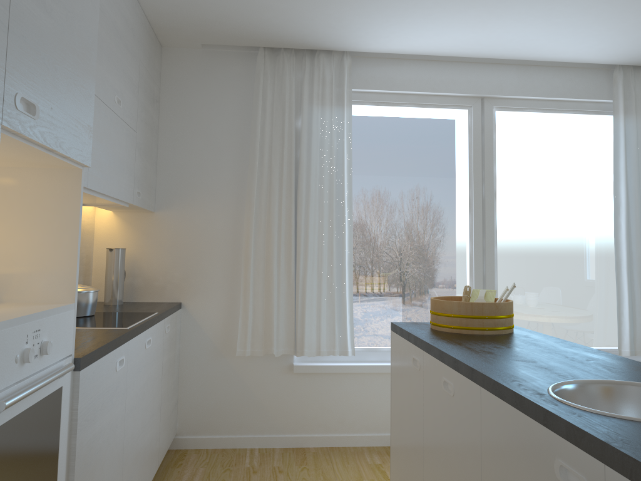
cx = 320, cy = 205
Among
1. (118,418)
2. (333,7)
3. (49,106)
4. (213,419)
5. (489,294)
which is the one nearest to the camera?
(49,106)

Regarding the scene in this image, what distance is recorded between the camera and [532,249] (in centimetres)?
407

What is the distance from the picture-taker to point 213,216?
3785mm

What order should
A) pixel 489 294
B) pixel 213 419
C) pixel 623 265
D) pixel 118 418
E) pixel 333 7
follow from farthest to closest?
pixel 623 265
pixel 213 419
pixel 333 7
pixel 489 294
pixel 118 418

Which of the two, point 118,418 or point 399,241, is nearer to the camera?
point 118,418

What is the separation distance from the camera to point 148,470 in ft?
9.11

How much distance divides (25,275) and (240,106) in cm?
236

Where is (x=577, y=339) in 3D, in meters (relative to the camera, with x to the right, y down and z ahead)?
(1.87, 0.97, 4.04)

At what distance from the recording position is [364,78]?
3967mm

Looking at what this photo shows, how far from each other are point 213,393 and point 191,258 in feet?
2.98

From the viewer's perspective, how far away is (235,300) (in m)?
3.75

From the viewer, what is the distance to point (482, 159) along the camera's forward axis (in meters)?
4.11

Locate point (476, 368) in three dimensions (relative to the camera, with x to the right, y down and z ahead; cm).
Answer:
(47, 49, 167)

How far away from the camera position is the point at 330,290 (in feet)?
12.2

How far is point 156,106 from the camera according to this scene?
3712mm

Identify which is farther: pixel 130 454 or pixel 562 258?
pixel 562 258

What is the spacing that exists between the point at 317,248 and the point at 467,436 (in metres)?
2.13

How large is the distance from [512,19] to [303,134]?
150 centimetres

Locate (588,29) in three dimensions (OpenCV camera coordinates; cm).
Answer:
(166, -109, 344)

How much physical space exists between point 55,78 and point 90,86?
287 mm

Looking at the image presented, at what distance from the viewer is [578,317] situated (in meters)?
4.05

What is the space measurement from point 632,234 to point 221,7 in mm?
3234

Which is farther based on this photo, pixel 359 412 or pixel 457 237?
pixel 457 237
